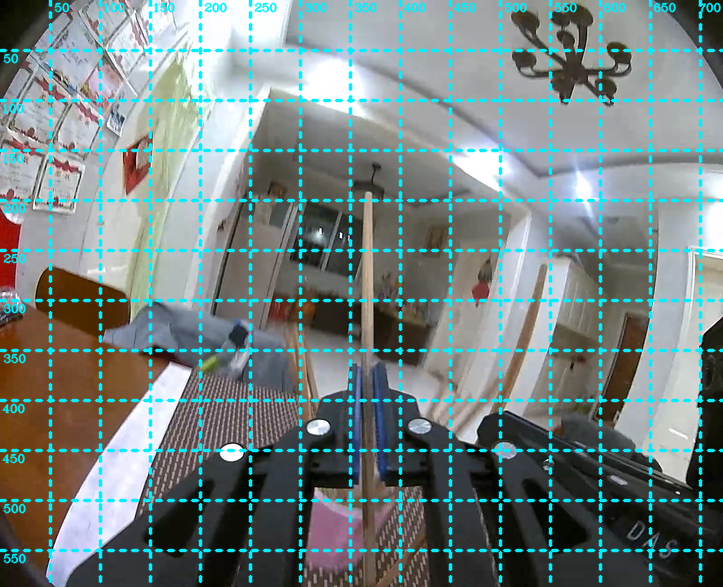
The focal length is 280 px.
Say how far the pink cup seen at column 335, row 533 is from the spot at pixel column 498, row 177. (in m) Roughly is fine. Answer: They're about 3.1m apart.
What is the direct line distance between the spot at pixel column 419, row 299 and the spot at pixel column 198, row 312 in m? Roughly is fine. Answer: Around 4.0m, point to point.
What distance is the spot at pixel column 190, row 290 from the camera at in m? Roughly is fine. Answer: I'd estimate 1.9m.
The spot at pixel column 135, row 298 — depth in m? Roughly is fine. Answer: It's about 1.6m away.
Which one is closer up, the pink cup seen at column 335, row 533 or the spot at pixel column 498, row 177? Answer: Going with the pink cup seen at column 335, row 533.
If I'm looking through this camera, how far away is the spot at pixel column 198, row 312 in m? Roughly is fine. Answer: It's 0.6m away.
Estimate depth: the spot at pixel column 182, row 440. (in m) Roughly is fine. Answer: It's 0.3m away.
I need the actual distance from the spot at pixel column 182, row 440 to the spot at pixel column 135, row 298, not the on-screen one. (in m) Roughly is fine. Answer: I'd say 2.0m.
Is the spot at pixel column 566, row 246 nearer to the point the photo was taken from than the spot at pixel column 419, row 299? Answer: Yes.
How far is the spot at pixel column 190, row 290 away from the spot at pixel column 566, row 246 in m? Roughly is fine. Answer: Around 4.3m.
